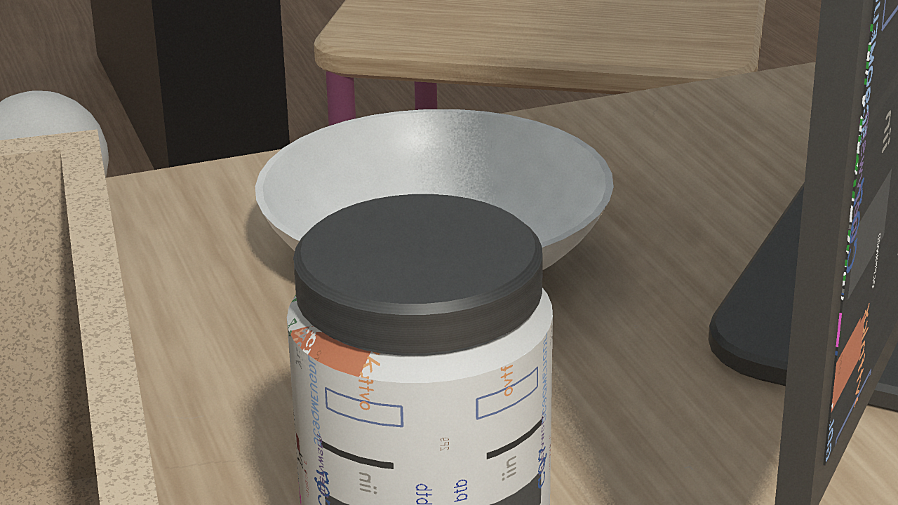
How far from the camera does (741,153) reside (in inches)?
30.13

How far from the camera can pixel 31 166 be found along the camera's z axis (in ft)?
1.617

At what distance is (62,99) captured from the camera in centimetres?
69.6

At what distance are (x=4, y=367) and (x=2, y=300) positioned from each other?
24 millimetres

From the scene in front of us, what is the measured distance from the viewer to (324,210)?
2.280 ft

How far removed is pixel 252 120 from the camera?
2.357 m

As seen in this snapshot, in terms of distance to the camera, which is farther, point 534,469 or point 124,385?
point 534,469

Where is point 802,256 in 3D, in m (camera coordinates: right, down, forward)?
(0.073, 0.001, 0.348)

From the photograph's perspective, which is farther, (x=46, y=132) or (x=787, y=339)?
(x=46, y=132)

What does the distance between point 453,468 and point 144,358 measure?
8.59 inches

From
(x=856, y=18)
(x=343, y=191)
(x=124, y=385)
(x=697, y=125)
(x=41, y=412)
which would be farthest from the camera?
(x=697, y=125)

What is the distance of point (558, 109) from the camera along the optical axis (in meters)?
0.813

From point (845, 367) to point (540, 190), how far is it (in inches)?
13.11

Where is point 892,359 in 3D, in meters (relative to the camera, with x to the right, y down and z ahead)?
(0.156, 0.038, 0.589)

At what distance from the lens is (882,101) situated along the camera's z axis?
1.163ft

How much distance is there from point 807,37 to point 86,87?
123.9 centimetres

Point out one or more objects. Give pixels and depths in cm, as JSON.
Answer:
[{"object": "jar", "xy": [421, 356], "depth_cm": 42.0}]

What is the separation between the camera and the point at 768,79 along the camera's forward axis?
2.765ft
